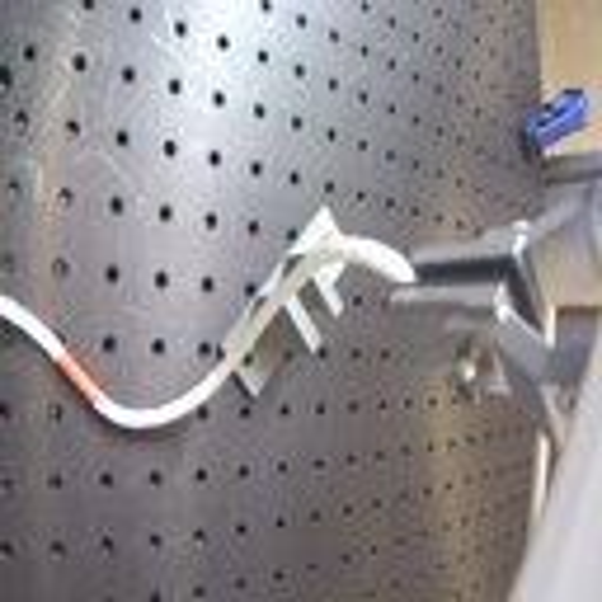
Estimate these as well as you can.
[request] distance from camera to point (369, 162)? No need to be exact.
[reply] 31 centimeters
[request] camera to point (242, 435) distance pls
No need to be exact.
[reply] 26 centimeters
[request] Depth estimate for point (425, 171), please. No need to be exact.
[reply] 34 centimeters
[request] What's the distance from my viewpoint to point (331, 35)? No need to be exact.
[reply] 30 centimeters
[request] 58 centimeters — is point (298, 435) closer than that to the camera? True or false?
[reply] true
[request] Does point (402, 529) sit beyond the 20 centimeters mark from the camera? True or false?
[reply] true
